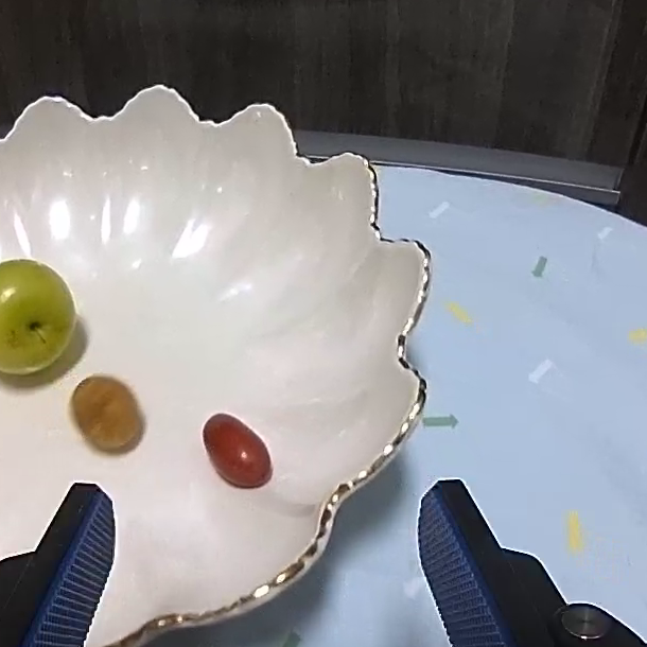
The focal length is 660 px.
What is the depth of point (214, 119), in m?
0.511
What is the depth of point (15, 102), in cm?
52.7
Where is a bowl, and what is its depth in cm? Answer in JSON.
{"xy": [229, 269], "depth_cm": 30.7}
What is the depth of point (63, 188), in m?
0.323
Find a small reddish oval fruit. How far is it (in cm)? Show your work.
Location: (234, 447)
Edges: (206, 423), (265, 482)
Span in pixels = √((265 − 206)² + (482 − 423)²) = 83 px
Physical span ≈ 3.1 cm
Distance from the camera = focal length × physical span / span in pixels = 660 × 3.1 / 83 = 24.7 cm
